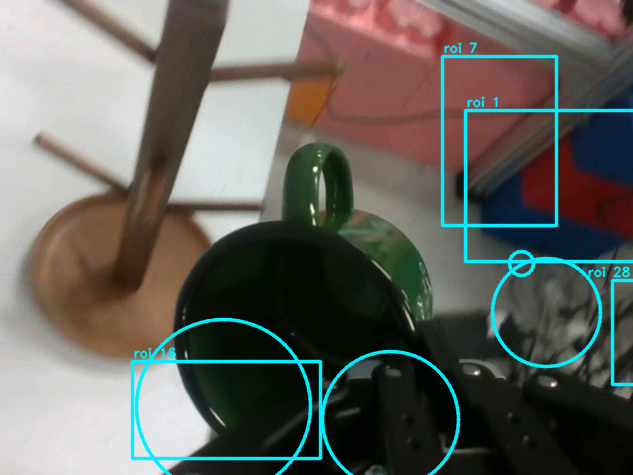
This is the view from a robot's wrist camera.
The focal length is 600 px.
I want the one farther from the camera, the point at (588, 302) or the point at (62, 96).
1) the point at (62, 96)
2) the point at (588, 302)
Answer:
2
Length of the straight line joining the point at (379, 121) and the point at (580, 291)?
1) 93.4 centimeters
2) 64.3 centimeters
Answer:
2
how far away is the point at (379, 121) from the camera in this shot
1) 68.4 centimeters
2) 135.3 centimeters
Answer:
2
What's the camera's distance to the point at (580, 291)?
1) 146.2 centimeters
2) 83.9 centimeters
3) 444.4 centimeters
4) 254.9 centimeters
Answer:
1
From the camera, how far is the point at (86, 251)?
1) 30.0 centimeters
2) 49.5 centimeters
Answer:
2
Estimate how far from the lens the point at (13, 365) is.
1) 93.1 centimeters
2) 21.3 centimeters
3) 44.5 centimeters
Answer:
3
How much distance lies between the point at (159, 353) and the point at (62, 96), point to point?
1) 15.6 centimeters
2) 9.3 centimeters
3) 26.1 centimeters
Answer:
3
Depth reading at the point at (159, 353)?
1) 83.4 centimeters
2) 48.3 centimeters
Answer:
2
